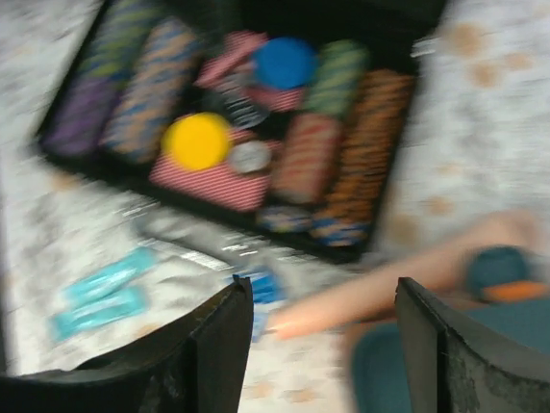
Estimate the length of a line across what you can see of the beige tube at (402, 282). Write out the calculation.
True size ≈ 22.8 cm
Opposite edges: (280, 338), (537, 221)
Size in pixels = sqrt((537 - 280)^2 + (338 - 221)^2) = 282 px
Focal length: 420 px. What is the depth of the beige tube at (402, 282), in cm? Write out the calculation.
Depth = focal length * true size / size in pixels = 420 * 22.8 / 282 = 34.0 cm
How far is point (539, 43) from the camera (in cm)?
41.5
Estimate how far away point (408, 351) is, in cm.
12.7
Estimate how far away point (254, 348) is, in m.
0.353
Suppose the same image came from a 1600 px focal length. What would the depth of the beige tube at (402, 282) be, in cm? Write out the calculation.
Depth = focal length * true size / size in pixels = 1600 * 22.8 / 282 = 129.4 cm
